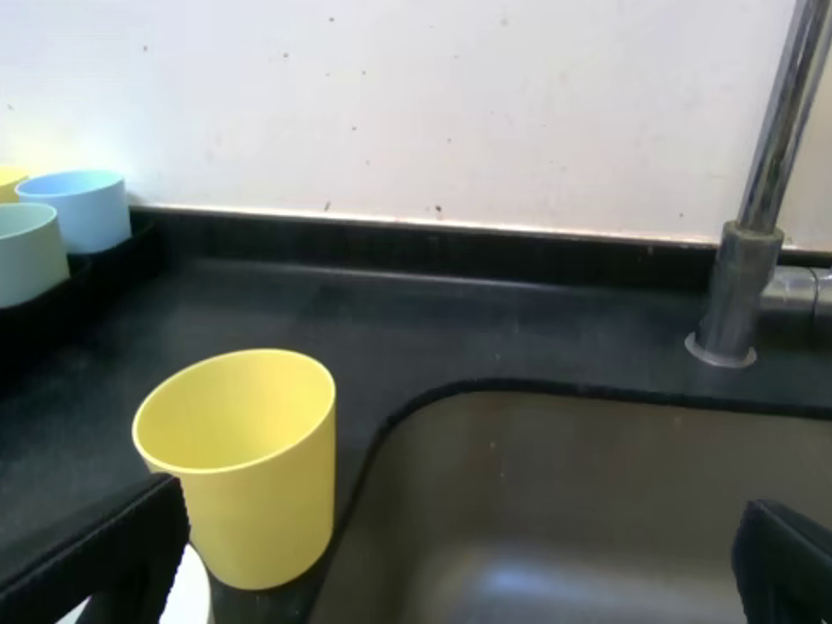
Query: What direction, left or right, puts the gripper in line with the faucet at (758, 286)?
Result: Right.
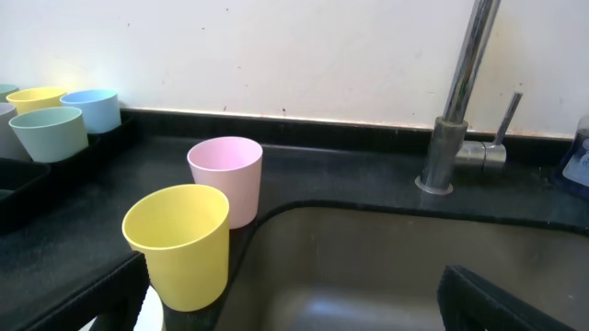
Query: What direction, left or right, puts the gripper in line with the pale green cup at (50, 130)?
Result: Left.
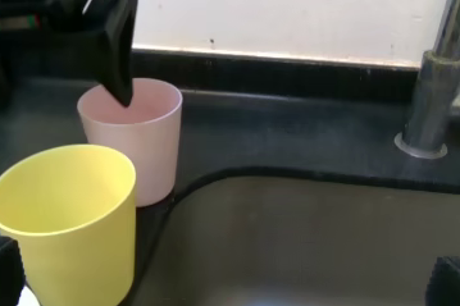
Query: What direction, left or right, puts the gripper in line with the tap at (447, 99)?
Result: Right.
